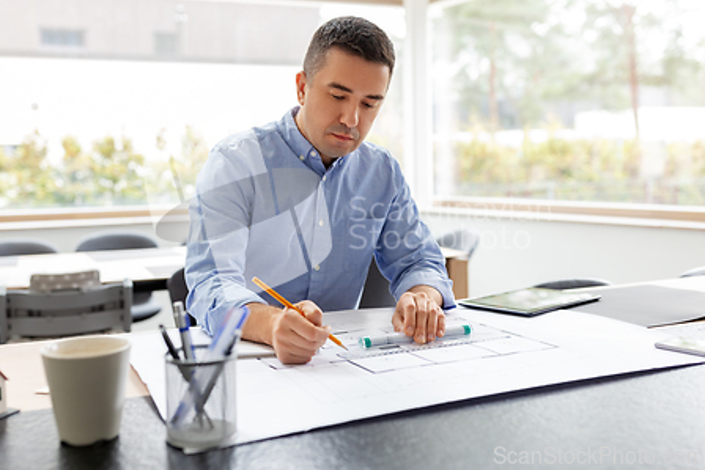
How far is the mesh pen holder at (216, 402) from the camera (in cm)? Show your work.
Edge pixels: (199, 345), (199, 453)
Physical span ≈ 11.8 cm
Apparent span = 453 - 345 = 108 px
Focal length ≈ 670 px
Depth = focal length · physical span / apparent span = 670 · 11.8 / 108 = 73.2 cm
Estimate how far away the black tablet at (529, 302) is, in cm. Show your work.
Edge pixels: (458, 302), (594, 302)
Physical span ≈ 30.8 cm
Apparent span = 594 - 458 = 136 px
Depth = focal length · physical span / apparent span = 670 · 30.8 / 136 = 151.7 cm
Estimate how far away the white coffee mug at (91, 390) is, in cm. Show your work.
Edge pixels: (86, 336), (86, 445)
Physical span ≈ 12.0 cm
Apparent span = 445 - 336 = 109 px
Depth = focal length · physical span / apparent span = 670 · 12.0 / 109 = 73.8 cm
